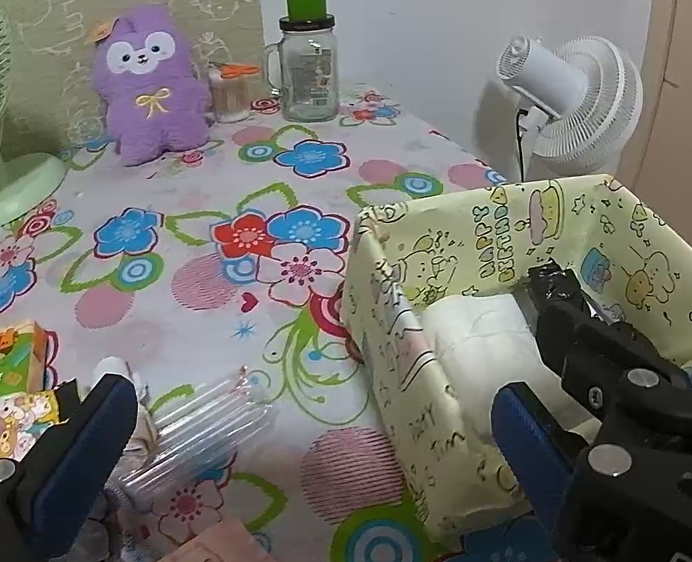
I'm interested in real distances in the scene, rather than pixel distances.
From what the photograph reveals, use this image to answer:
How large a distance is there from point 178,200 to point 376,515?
35.2cm

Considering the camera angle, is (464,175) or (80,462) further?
(464,175)

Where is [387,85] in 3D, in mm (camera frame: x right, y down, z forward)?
(78, -345, 721)

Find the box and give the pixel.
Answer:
[421,299]

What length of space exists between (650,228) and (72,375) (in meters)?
0.401

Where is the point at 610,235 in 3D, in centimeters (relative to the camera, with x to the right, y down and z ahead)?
(18.6, -2.9, 26.6)

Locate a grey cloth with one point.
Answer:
(87, 541)

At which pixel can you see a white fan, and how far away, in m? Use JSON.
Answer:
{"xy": [570, 107], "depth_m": 0.671}

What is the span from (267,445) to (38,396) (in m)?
0.149

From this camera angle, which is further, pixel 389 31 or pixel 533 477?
pixel 389 31

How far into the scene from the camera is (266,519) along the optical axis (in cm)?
20.1

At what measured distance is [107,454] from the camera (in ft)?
0.282

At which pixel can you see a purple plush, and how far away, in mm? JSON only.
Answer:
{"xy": [151, 86], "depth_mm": 450}

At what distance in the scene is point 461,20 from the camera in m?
0.690

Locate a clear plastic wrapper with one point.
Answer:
(200, 434)

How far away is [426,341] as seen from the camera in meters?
0.164

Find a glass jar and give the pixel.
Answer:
[307,79]

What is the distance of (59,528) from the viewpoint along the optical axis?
6.1 centimetres

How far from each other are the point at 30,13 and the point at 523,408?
2.238ft

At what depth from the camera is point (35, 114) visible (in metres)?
0.490

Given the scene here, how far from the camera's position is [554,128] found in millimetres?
709

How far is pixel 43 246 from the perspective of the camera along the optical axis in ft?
1.207

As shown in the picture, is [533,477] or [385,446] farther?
[385,446]
